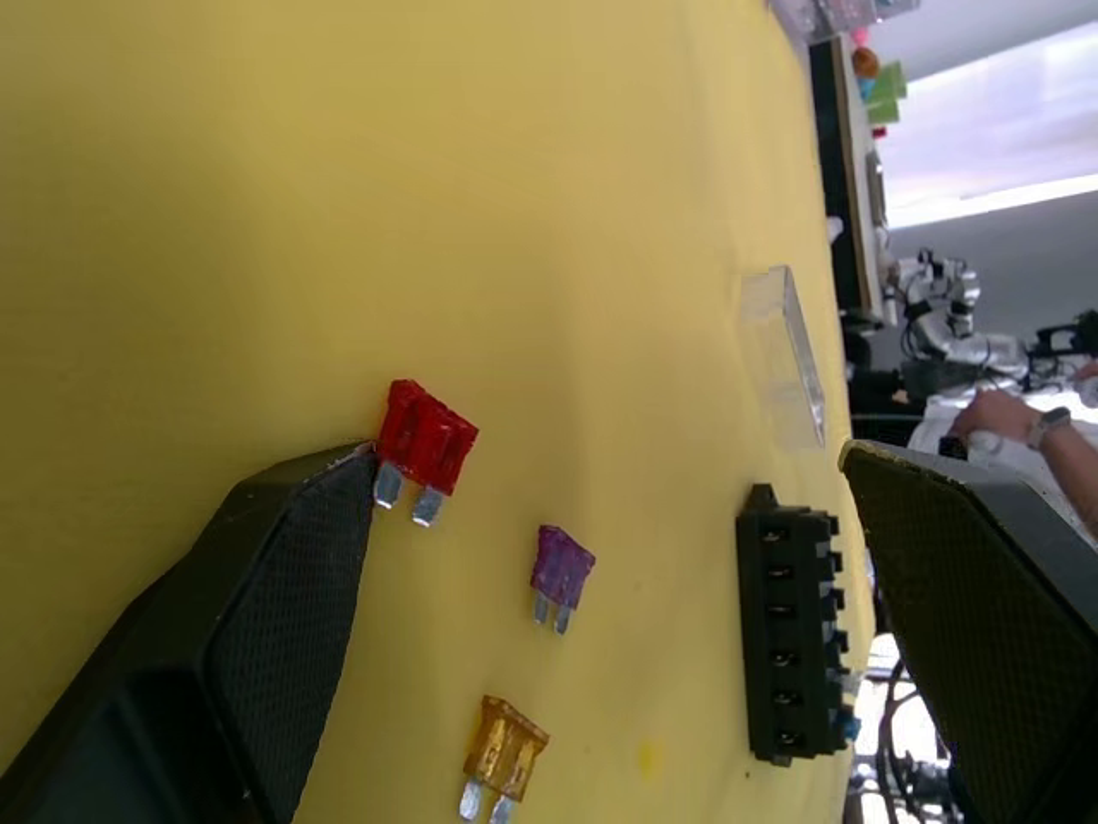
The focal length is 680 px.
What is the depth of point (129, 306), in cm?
7.0
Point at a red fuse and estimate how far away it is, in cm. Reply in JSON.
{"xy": [424, 440], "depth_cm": 10.3}
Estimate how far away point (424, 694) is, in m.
0.10
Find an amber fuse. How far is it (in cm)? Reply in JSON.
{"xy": [506, 751], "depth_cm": 11.4}
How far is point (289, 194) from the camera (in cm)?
8.9
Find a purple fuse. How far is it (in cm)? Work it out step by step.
Position in the image: (560, 567)
Edges: (536, 621), (570, 536)
Span in pixels = sqrt((570 - 536)**2 + (621 - 536)**2) = 92 px
Real span ~ 1.8 cm
Depth = focal length * real span / span in pixels = 680 * 1.8 / 92 = 13.3 cm
